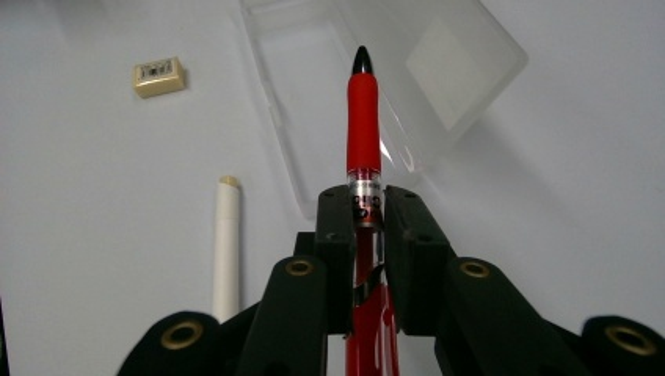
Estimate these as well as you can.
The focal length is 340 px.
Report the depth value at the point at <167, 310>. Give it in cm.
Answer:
17.2 centimeters.
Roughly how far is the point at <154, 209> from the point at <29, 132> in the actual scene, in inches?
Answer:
4.9 inches.
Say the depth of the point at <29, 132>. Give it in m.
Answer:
0.237 meters.
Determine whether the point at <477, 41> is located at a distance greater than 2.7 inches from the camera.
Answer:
Yep.
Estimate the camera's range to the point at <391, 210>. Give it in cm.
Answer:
8.6 centimeters.
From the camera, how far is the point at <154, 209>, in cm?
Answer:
20.2 centimeters.
